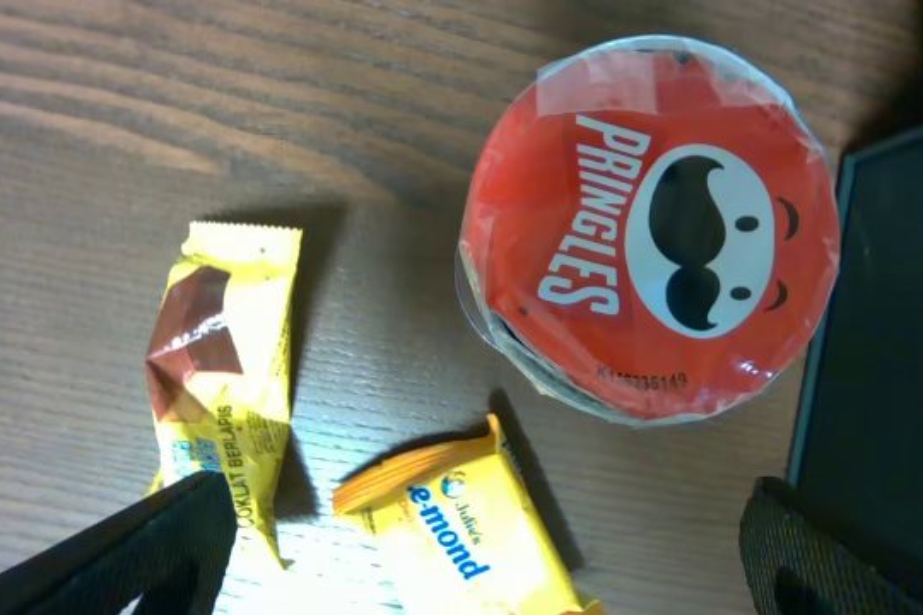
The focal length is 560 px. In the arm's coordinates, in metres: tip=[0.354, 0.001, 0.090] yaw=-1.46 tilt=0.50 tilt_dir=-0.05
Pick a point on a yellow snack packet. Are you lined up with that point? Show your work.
Yellow snack packet: at (219, 342)
Spot straight below the gripper: (456, 414)
Error right in the picture ≈ -0.072 m
Error up in the picture ≈ 0.025 m
Picture right, in the arm's axes = (cos(yaw), sin(yaw)) = (cos(-1.46), sin(-1.46)) = (0.111, -0.994)
Picture up, in the arm's axes = (-sin(yaw), cos(yaw)) = (0.994, 0.111)
Move = error right * picture right + error up * picture up = -0.072 * (0.111, -0.994) + 0.025 * (0.994, 0.111) = (0.017, 0.074) m
Target = tip + move = (0.354, 0.001) + (0.017, 0.074) = (0.371, 0.075) m
Distance to move = sqrt(0.017^2 + 0.074^2) = 0.076 m
Lined up (within 0.02 m)? 0.076 >= 0.02, so no
